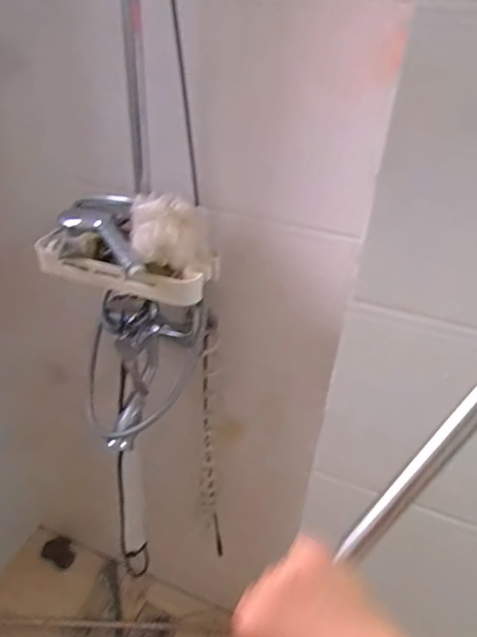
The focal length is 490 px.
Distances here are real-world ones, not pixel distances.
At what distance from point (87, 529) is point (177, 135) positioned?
4.821ft

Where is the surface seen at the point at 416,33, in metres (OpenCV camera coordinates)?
(0.155, -0.248, 0.426)

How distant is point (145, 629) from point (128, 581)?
0.470 feet

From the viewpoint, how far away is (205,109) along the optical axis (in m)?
0.73

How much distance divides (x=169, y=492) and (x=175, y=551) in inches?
6.63

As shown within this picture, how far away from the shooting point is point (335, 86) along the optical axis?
768mm

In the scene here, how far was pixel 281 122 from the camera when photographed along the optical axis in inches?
30.60

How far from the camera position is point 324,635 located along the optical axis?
0.965 ft

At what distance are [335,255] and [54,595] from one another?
132.7cm

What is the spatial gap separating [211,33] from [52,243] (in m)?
0.39

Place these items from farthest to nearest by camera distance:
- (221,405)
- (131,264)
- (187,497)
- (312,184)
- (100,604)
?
(100,604), (187,497), (221,405), (312,184), (131,264)

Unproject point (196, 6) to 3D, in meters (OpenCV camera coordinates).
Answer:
(-0.057, -0.421, 0.659)

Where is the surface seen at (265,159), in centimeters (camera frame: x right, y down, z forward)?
(4.4, -26.0, 79.6)

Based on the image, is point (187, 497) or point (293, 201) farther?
point (187, 497)

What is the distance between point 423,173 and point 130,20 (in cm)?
43.9

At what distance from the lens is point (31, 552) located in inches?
62.34

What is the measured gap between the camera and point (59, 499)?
1630 mm

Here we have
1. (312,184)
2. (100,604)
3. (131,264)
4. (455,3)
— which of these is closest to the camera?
(455,3)

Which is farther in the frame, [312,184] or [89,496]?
[89,496]

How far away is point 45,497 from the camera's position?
1604 mm

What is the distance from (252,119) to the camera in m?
0.76

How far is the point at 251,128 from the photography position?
2.521ft

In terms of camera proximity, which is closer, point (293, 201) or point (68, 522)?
point (293, 201)
